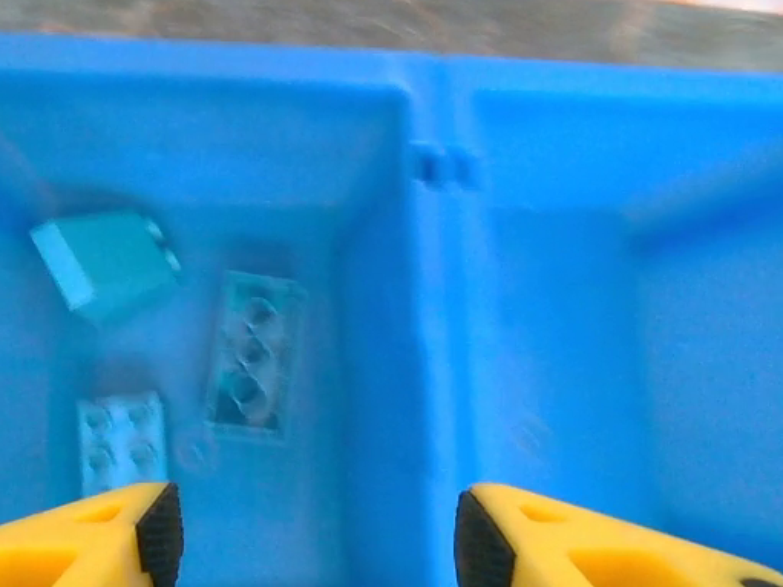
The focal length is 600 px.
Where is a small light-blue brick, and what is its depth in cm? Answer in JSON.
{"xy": [109, 262], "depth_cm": 22.9}
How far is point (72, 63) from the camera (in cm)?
16.6
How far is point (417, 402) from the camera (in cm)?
17.2
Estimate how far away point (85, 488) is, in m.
0.231
